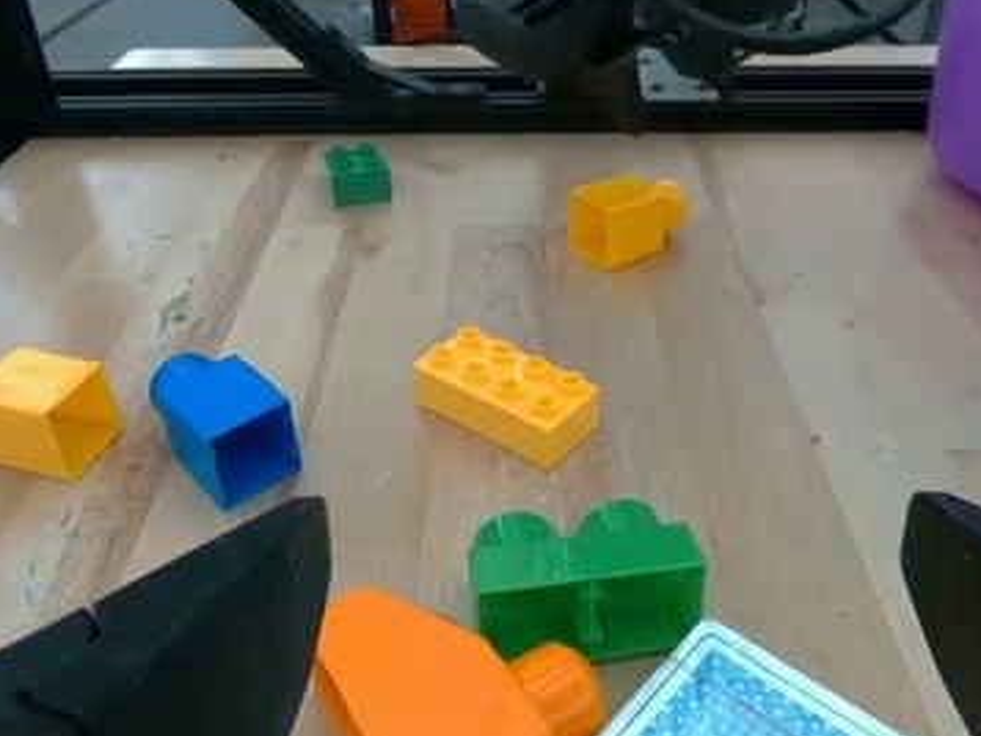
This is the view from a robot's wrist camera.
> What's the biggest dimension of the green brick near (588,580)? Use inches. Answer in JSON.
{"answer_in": 2.5}
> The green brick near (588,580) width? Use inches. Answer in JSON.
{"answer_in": 1.5}
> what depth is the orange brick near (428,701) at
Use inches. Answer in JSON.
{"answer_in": 8.2}
